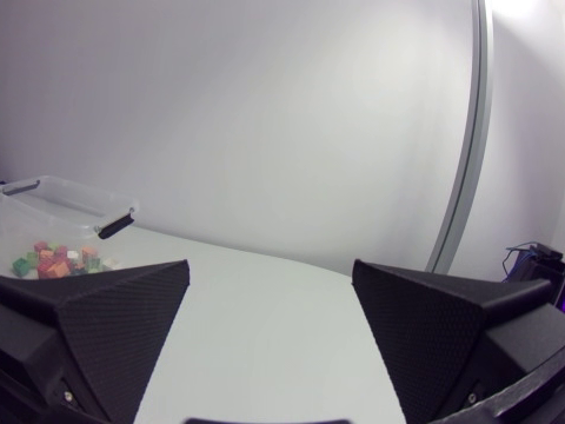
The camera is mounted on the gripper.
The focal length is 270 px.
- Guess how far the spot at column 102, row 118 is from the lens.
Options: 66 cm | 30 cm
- 66 cm
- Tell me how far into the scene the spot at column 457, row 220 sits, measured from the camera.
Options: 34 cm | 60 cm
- 60 cm
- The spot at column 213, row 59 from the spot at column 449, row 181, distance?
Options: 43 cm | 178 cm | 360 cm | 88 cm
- 88 cm
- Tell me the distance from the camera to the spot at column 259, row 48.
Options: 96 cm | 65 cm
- 65 cm
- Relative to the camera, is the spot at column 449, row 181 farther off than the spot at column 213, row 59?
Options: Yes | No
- Yes
